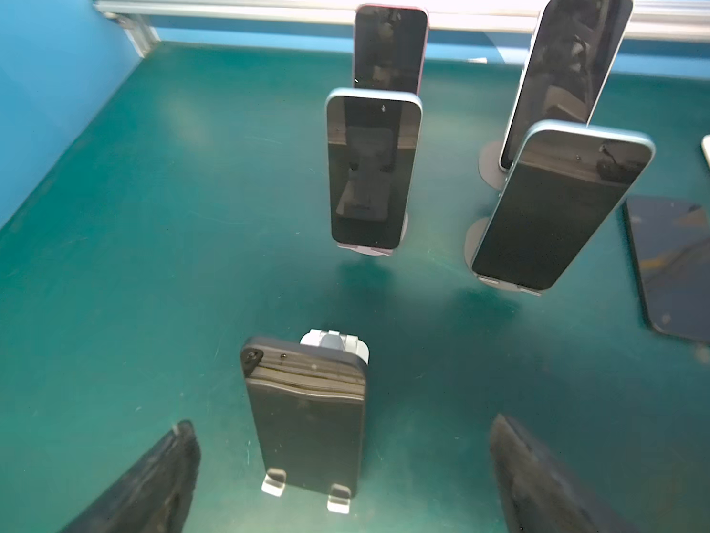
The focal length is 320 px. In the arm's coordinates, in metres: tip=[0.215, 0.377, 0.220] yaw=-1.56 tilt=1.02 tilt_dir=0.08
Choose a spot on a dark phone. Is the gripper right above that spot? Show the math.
Dark phone: pixel (690, 309)
Going straight down, the gripper lands at: (358, 449)
Offset right in the image ≈ 0.305 m
Offset up in the image ≈ 0.103 m
Image right, in the arm's axes = (cos(yaw), sin(yaw)) = (cos(-1.56), sin(-1.56)) = (0.011, -1.000)
Image up, in the arm's axes = (-sin(yaw), cos(yaw)) = (1.000, 0.011)
Move = offset right · image right + offset up · image up = 0.305 · (0.011, -1.000) + 0.103 · (1.000, 0.011) = (0.106, -0.304) m
New position = tip + move = (0.215, 0.377) + (0.106, -0.304) = (0.321, 0.073) m
Distance to move = √(0.106² + (-0.304)²) = 0.322 m
Lined up (within 0.02 m)? 0.322 ≥ 0.02, so no
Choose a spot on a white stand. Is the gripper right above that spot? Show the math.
White stand: pixel (362, 250)
Going straight down, the gripper lands at: (358, 449)
Offset right in the image ≈ 0.008 m
Offset up in the image ≈ 0.182 m
Image right, in the arm's axes = (cos(yaw), sin(yaw)) = (cos(-1.56), sin(-1.56)) = (0.011, -1.000)
Image up, in the arm's axes = (-sin(yaw), cos(yaw)) = (1.000, 0.011)
Move = offset right · image right + offset up · image up = 0.008 · (0.011, -1.000) + 0.182 · (1.000, 0.011) = (0.182, -0.006) m
New position = tip + move = (0.215, 0.377) + (0.182, -0.006) = (0.397, 0.371) m
Distance to move = √(0.182² + (-0.006)²) = 0.182 m
Lined up (within 0.02 m)? 0.182 ≥ 0.02, so no
